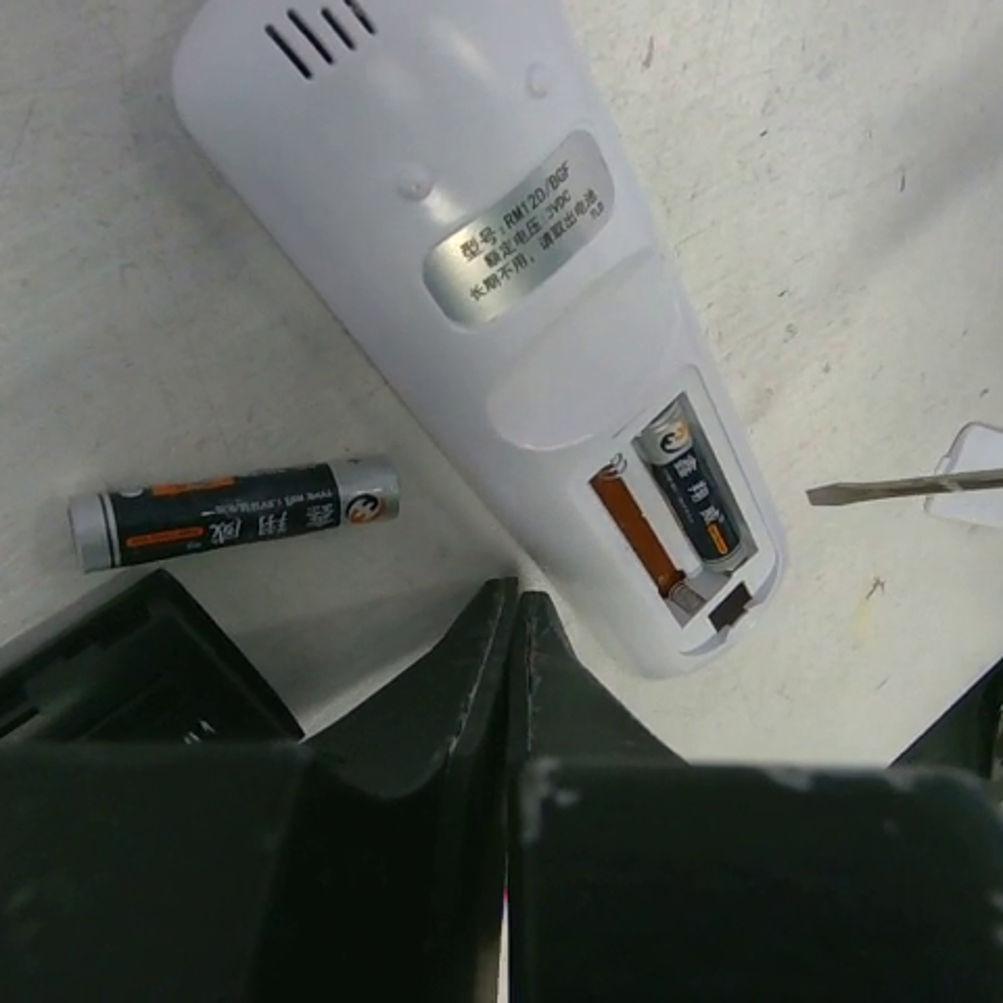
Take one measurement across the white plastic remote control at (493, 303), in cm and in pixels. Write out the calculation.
True size ~ 4.0 cm
Edge pixels: (392, 384), (638, 189)
Apparent size = sqrt((638 - 392)**2 + (384 - 189)**2) = 314 px
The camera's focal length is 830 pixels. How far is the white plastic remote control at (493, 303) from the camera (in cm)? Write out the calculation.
Depth = focal length * true size / apparent size = 830 * 4.0 / 314 = 10.6 cm
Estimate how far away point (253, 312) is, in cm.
10.6
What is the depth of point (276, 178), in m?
0.087
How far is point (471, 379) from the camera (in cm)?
10.6
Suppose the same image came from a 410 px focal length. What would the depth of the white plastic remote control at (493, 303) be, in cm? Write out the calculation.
Depth = focal length * true size / apparent size = 410 * 4.0 / 314 = 5.2 cm
